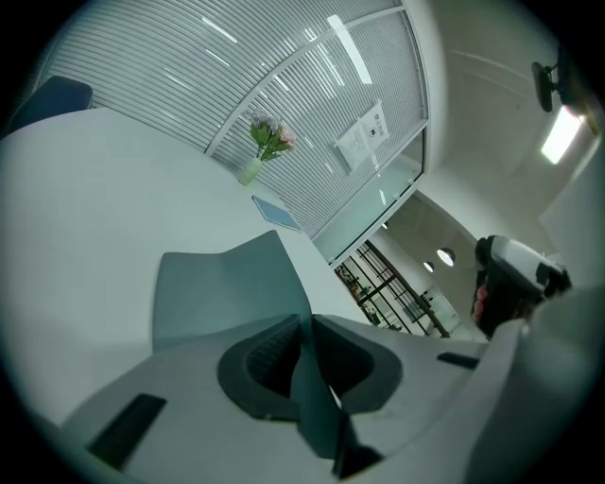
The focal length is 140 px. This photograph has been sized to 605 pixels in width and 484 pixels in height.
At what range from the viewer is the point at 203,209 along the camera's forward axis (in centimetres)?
25.5

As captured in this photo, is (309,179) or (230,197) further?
(309,179)

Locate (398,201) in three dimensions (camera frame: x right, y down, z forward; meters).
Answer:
(1.354, -0.594, 1.776)

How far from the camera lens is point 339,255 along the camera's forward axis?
2098mm

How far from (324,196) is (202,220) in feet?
3.191

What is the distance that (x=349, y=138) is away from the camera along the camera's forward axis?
78.6 centimetres

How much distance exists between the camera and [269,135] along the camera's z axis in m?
0.444

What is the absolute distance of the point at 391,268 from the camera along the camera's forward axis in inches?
72.83

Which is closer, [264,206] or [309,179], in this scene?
[264,206]

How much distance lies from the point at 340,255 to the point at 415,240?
4.181m

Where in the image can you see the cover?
(222, 293)

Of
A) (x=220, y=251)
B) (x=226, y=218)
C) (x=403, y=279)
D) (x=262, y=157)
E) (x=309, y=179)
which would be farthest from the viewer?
(x=403, y=279)

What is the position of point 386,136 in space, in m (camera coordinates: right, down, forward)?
(0.653, -0.850, 0.877)

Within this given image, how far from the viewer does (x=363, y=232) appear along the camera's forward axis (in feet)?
6.444

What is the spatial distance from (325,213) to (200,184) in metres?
1.028

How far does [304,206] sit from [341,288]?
747 mm

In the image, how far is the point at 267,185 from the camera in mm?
798

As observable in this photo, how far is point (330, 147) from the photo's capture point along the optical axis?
797 mm
